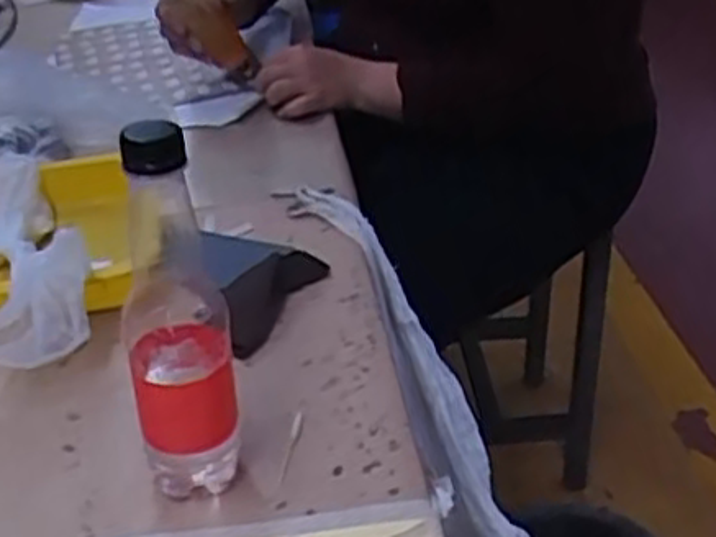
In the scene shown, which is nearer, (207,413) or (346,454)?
(207,413)

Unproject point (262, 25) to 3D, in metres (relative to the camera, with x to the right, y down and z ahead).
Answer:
(-0.124, -0.318, 1.304)

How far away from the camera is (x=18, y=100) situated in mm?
926

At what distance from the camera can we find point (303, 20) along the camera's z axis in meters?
1.375

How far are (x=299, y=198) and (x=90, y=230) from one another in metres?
0.188

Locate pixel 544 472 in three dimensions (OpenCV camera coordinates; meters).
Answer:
(0.300, 0.327, 1.607)

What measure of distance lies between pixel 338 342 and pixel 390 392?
0.063m

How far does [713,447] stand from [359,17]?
3.006 ft

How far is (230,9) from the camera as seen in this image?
3.720ft

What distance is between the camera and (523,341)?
172.4 cm

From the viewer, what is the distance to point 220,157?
1.024 metres

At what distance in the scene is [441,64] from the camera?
1.100m

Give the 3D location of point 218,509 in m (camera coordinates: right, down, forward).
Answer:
(-0.078, 0.136, 0.559)

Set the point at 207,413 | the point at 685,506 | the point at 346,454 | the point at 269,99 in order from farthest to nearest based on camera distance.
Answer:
the point at 685,506, the point at 269,99, the point at 346,454, the point at 207,413

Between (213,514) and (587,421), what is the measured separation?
1.017 metres

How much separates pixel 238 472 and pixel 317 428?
0.059 meters

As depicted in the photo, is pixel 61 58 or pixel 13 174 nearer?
pixel 13 174

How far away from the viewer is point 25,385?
0.649 metres

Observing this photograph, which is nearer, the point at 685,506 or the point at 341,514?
the point at 341,514

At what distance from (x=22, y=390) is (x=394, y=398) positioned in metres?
0.242

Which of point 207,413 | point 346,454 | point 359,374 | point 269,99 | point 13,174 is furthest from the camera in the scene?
point 269,99

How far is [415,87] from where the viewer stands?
1.106 metres

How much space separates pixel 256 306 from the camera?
0.713 metres
